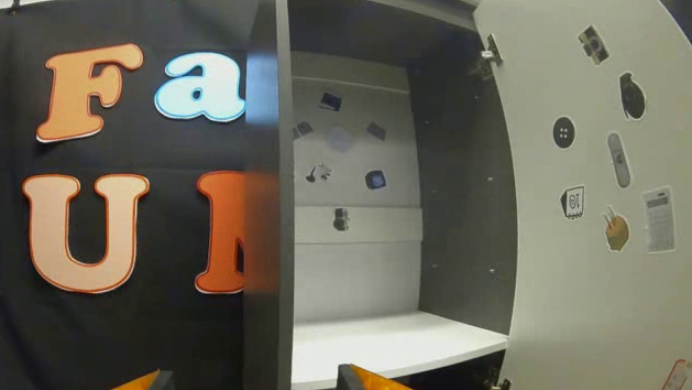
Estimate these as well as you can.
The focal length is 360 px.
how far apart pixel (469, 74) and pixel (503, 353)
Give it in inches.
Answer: About 20.6 in
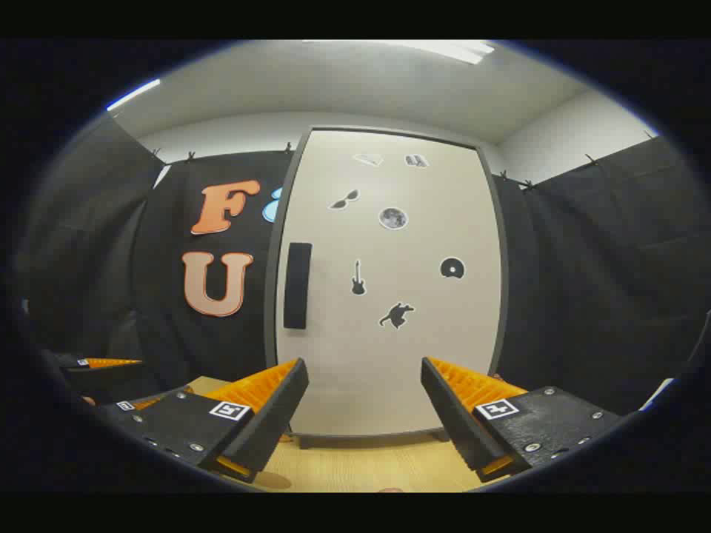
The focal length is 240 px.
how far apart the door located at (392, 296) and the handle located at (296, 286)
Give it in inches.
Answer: About 5.6 in
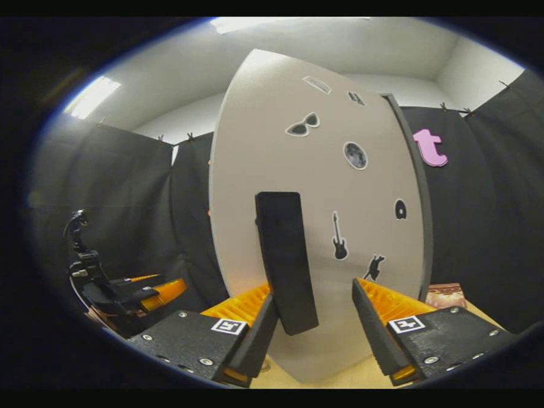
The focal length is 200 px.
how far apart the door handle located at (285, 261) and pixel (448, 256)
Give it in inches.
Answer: About 38.5 in
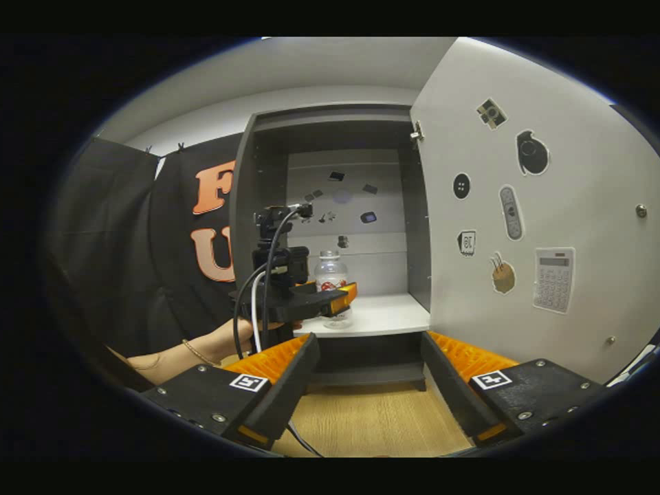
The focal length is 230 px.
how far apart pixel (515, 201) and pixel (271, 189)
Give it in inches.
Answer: About 23.4 in
